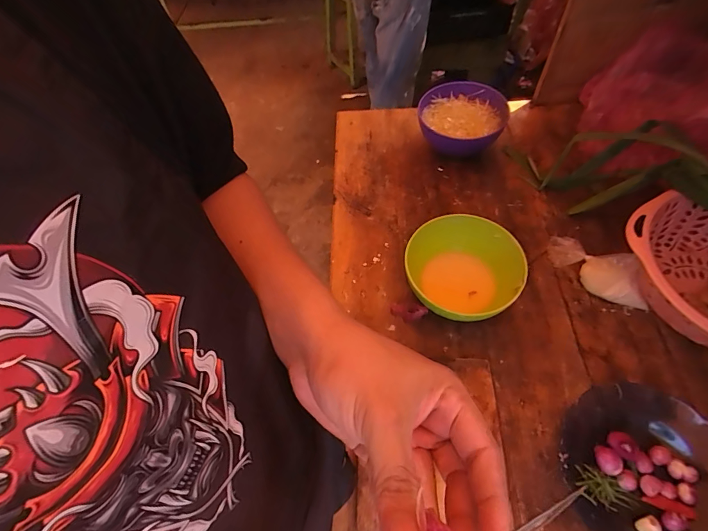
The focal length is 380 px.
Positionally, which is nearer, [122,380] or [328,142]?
[122,380]

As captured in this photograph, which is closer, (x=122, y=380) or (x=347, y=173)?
(x=122, y=380)

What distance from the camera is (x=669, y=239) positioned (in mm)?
540

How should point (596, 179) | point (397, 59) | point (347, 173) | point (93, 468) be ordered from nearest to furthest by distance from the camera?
1. point (93, 468)
2. point (596, 179)
3. point (347, 173)
4. point (397, 59)

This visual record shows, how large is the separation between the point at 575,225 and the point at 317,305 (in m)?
0.507

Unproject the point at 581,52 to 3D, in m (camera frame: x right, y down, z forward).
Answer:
(0.388, -0.363, 0.647)

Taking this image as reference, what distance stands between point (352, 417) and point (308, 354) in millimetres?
47

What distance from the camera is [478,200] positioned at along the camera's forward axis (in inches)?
24.86

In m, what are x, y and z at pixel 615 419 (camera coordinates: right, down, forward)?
(0.291, 0.172, 0.422)

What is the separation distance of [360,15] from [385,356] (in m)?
1.303

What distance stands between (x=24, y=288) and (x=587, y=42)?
0.805 meters

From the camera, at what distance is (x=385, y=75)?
135.1cm

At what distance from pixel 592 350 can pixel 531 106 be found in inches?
19.32

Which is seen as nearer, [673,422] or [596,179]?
[673,422]

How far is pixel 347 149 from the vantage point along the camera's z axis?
73.0 centimetres

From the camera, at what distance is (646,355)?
18.78 inches

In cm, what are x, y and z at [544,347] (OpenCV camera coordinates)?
(25.1, 10.8, 49.9)

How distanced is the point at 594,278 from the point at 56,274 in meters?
0.574

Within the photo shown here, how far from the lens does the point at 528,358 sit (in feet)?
1.622

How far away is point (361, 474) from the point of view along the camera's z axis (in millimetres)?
425

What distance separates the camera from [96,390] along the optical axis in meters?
0.147

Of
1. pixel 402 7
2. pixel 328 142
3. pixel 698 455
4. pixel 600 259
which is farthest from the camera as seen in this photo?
pixel 328 142

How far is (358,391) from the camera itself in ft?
0.651
